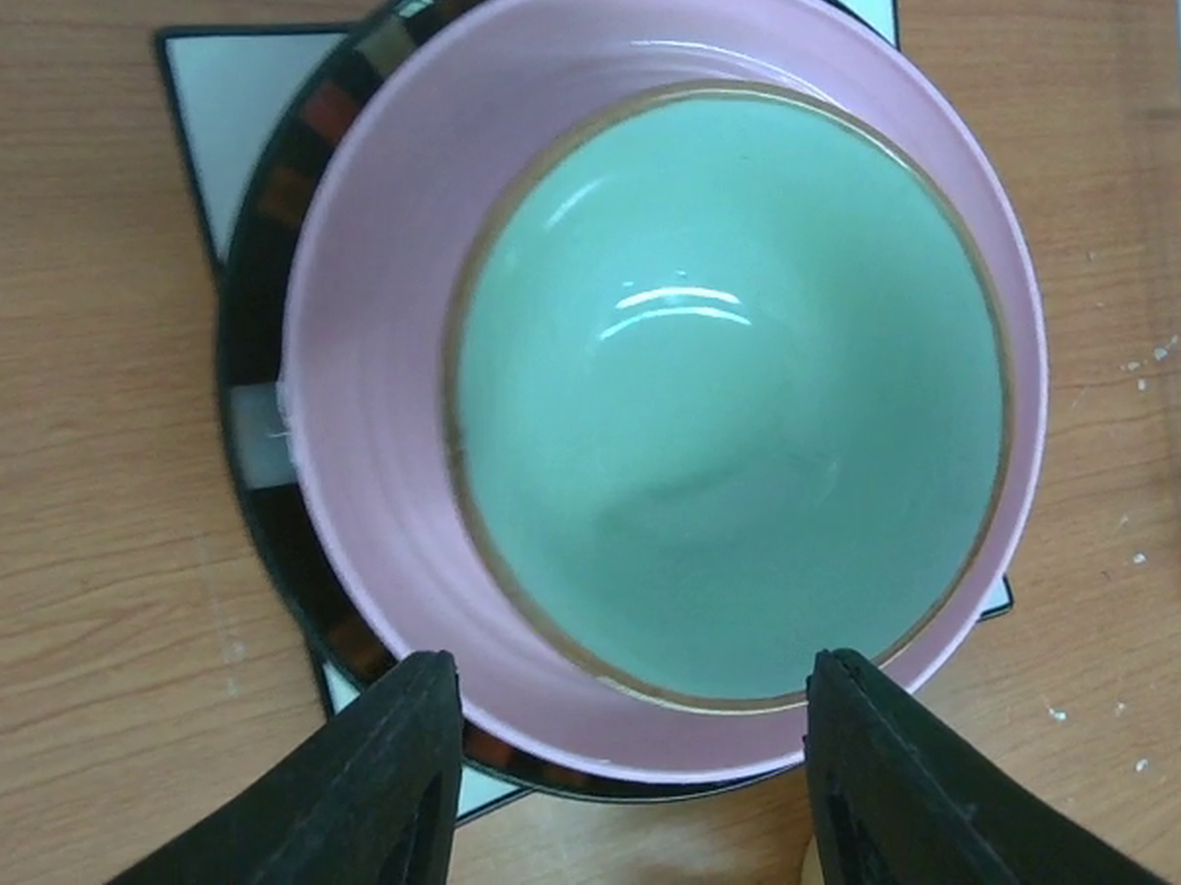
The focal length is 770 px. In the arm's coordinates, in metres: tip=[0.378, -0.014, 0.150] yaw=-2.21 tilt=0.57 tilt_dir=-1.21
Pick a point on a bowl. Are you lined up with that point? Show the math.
Bowl: at (725, 376)
Where the gripper would land: (503, 578)
Offset right in the picture ≈ 0.050 m
Offset up in the picture ≈ 0.048 m
Picture right, in the arm's axes = (cos(yaw), sin(yaw)) = (cos(-2.21), sin(-2.21)) = (-0.597, -0.803)
Picture up, in the arm's axes = (-sin(yaw), cos(yaw)) = (0.803, -0.597)
Move = offset right × picture right + offset up × picture up = 0.050 × (-0.597, -0.803) + 0.048 × (0.803, -0.597) = (0.009, -0.069) m
Goal = tip + move = (0.378, -0.014) + (0.009, -0.069) = (0.387, -0.083) m
Distance to move = √(0.009² + (-0.069)²) = 0.070 m
Lined up (within 0.02 m)? 0.070 ≥ 0.02, so no
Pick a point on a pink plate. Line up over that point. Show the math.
Pink plate: at (568, 44)
Where the gripper would land: (503, 578)
Offset right in the picture ≈ 0.014 m
Offset up in the picture ≈ 0.129 m
Picture right, in the arm's axes = (cos(yaw), sin(yaw)) = (cos(-2.21), sin(-2.21)) = (-0.597, -0.803)
Picture up, in the arm's axes = (-sin(yaw), cos(yaw)) = (0.803, -0.597)
Move = offset right × picture right + offset up × picture up = 0.014 × (-0.597, -0.803) + 0.129 × (0.803, -0.597) = (0.095, -0.088) m
Goal = tip + move = (0.378, -0.014) + (0.095, -0.088) = (0.473, -0.102) m
Distance to move = √(0.095² + (-0.088)²) = 0.129 m
Lined up already (within 0.02 m)? 0.129 ≥ 0.02, so no
